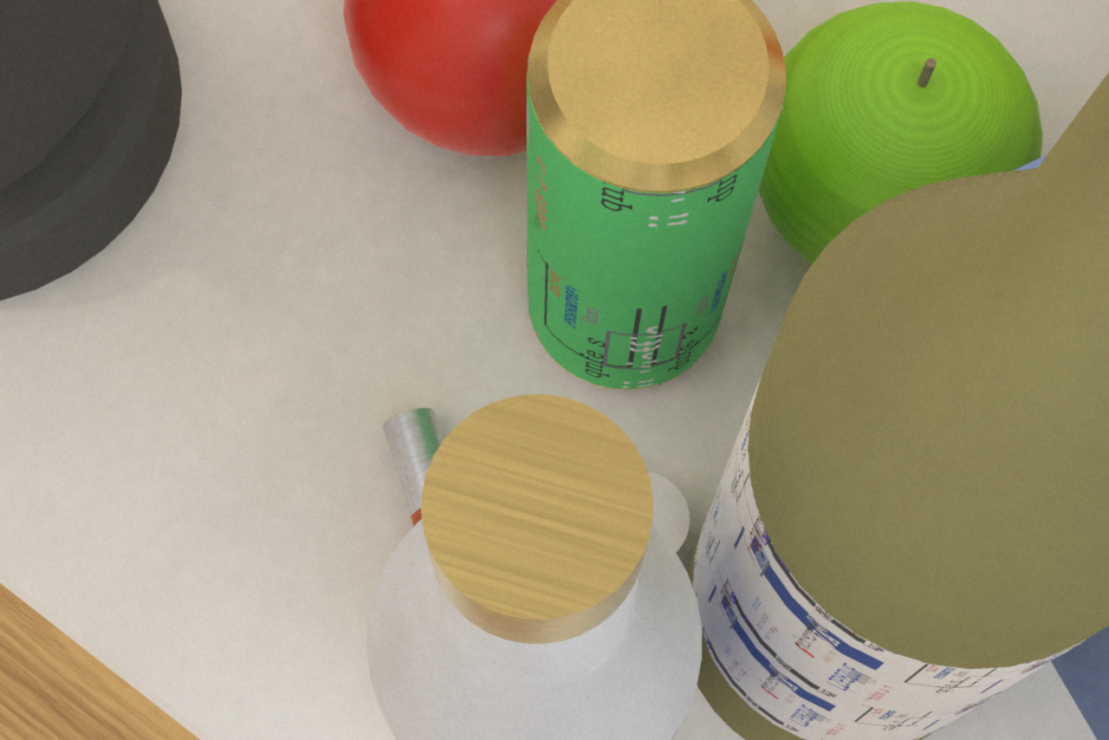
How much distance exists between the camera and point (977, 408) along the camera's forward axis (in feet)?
0.79

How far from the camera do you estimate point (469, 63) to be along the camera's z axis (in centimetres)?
44.1

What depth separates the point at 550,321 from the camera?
0.45m

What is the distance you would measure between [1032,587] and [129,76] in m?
0.30

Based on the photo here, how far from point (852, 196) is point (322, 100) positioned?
160mm

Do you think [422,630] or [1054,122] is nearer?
[422,630]

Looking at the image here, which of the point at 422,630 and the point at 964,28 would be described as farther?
the point at 964,28

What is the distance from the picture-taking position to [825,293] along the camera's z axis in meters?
0.28

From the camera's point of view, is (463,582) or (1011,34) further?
(1011,34)

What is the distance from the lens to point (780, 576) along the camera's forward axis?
0.32 meters

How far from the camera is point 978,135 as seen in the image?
43.0 cm

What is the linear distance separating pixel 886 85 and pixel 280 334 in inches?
6.84

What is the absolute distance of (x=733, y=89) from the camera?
35.7 centimetres

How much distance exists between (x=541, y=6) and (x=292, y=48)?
10.1 centimetres

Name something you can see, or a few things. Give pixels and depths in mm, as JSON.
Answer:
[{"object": "can", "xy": [643, 177], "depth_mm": 352}]

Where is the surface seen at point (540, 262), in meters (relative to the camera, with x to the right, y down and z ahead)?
(-0.003, -0.026, 0.425)

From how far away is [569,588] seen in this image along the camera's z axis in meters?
0.22

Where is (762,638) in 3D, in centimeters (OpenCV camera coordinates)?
(4.2, 5.4, 35.5)
